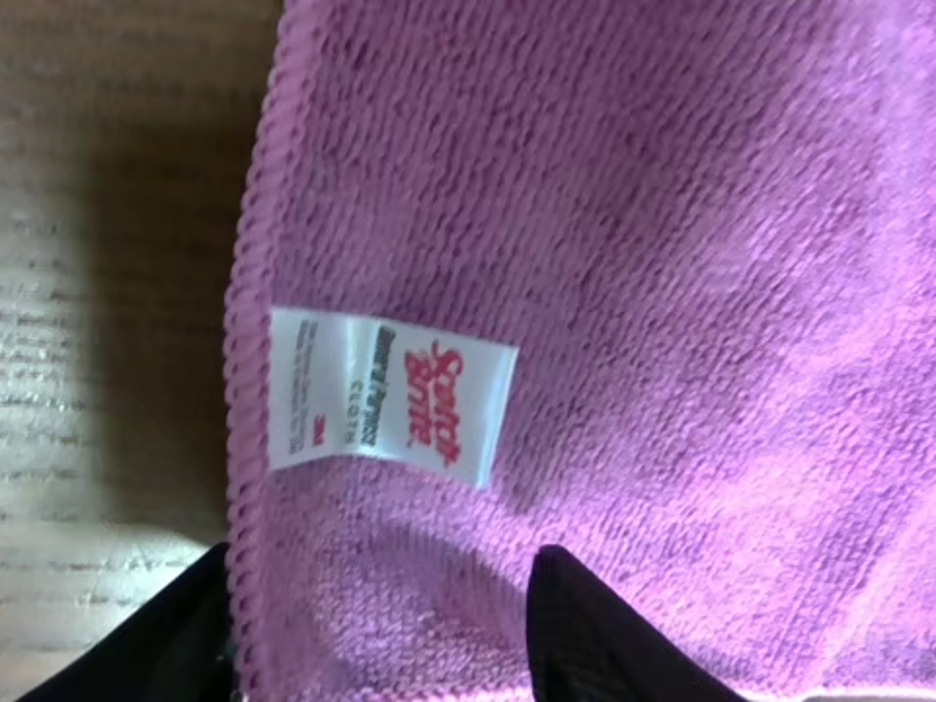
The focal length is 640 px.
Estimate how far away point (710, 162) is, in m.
0.089
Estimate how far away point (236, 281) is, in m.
0.079
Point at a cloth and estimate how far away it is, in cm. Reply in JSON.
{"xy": [656, 188], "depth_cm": 8.9}
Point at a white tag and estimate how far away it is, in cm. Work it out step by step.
Position in the image: (387, 389)
Edge pixels: (383, 457), (395, 322)
Apparent size = sqrt((395 - 383)^2 + (457 - 322)^2) = 136 px
Physical size ≈ 2.0 cm
Depth = focal length * physical size / apparent size = 640 * 2.0 / 136 = 9.4 cm
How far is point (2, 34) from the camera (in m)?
0.071
